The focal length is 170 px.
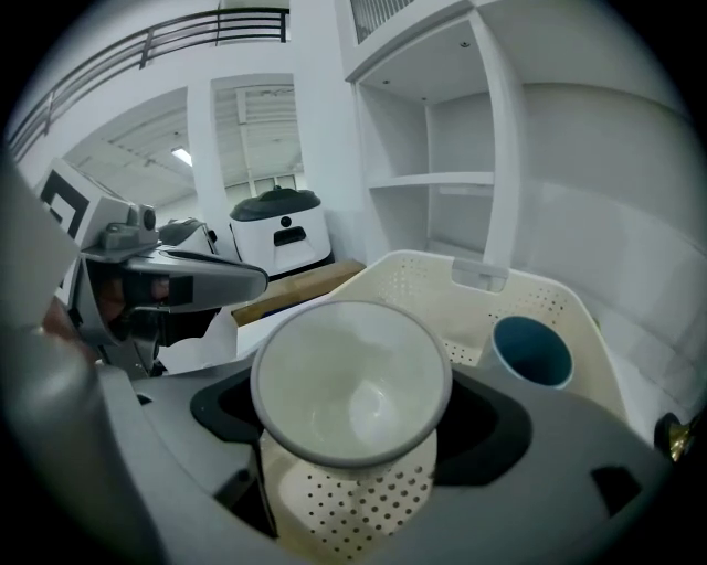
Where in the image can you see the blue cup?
[533,352]

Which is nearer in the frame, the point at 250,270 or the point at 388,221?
the point at 250,270

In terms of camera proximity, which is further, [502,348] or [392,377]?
[502,348]

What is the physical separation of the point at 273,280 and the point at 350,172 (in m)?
0.703

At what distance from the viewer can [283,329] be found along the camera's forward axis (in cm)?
9.1

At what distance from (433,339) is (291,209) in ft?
2.811

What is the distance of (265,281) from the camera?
0.133 m

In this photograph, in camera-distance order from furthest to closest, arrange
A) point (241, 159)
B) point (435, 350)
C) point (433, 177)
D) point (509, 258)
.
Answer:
point (241, 159) → point (433, 177) → point (509, 258) → point (435, 350)

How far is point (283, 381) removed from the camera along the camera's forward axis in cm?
8.0

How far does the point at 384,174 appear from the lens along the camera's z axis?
1.148 feet

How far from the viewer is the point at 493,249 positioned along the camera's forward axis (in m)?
0.175

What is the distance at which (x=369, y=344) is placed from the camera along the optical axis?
10.1 cm

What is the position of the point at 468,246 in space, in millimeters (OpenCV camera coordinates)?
(323, -97, 413)

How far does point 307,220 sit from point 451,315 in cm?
79.8

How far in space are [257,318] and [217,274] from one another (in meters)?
0.604

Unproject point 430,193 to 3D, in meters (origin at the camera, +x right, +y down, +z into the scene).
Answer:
(0.229, -0.264, 0.446)

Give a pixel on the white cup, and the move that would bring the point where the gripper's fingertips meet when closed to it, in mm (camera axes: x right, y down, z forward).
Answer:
[350, 380], offset (5, 12, -7)

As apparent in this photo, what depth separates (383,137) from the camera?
0.309 meters

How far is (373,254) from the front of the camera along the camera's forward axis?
16.75 inches
